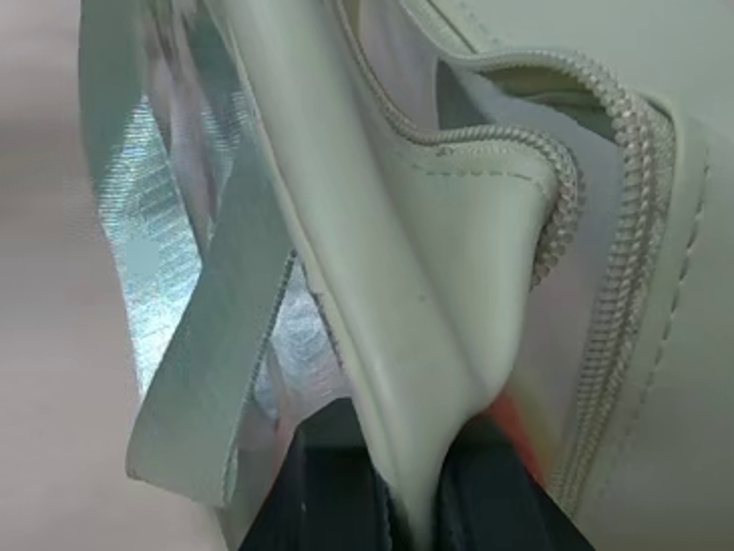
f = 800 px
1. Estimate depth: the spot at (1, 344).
The spot at (1, 344) appears at a camera distance of 249 millimeters.
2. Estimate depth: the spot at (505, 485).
The spot at (505, 485) appears at a camera distance of 71 millimeters.
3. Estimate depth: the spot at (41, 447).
The spot at (41, 447) appears at a camera distance of 225 millimeters.
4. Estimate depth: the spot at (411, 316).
The spot at (411, 316) appears at a camera distance of 81 millimeters.
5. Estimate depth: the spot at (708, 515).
The spot at (708, 515) appears at a camera distance of 108 millimeters.
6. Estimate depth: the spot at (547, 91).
The spot at (547, 91) appears at a camera distance of 99 millimeters.
